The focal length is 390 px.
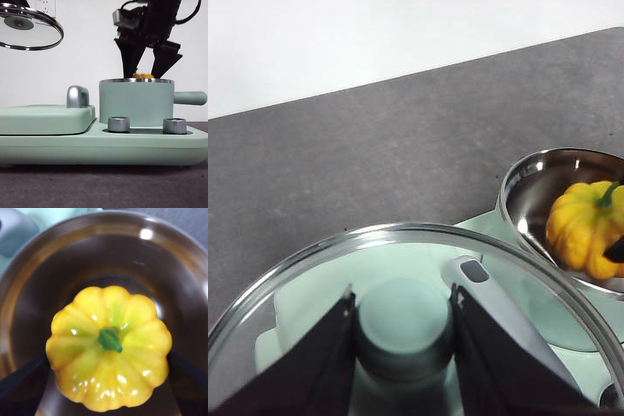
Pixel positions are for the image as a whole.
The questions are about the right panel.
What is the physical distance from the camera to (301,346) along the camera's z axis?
0.283 ft

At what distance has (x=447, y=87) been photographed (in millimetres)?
690

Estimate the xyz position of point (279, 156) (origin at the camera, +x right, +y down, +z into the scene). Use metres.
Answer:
(-0.189, -0.071, 0.540)

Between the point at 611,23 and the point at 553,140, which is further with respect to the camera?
the point at 611,23

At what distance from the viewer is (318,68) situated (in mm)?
617

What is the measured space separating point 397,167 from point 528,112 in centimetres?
25.9

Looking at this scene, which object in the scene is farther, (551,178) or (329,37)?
(329,37)

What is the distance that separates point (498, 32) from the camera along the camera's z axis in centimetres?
75.0

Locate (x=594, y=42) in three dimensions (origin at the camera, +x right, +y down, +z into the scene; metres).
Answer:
(0.375, -0.349, 0.844)

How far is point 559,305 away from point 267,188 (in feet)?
1.381

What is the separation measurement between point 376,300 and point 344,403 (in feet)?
0.091

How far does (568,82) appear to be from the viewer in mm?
727

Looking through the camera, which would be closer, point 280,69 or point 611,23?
point 280,69

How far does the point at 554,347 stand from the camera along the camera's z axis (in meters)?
0.309

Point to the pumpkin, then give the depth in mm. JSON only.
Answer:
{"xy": [592, 225], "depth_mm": 290}

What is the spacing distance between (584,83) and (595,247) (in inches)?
21.28

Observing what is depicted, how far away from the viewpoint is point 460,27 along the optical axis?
0.700m

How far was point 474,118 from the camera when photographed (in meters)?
0.634
